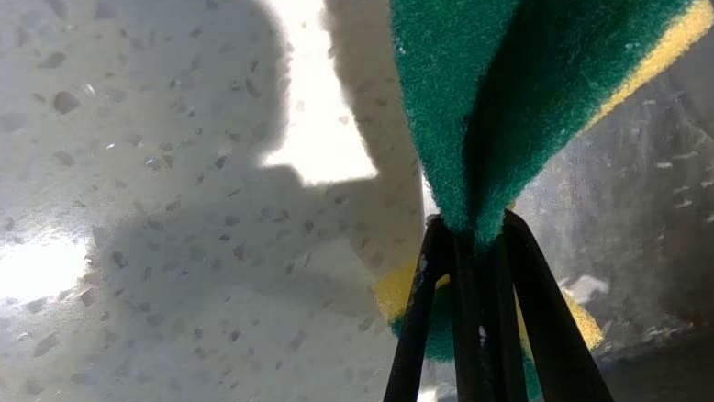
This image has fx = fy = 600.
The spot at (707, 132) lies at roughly 43.2 cm from the camera.
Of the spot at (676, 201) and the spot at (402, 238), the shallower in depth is the spot at (402, 238).
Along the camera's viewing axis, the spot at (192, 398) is 13.4 cm out.
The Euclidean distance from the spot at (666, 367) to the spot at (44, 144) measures 41.7 cm.
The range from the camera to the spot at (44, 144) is 12.1 cm.
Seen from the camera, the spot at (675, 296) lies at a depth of 43.0 cm.
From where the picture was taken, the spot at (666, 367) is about 39.9 cm away.
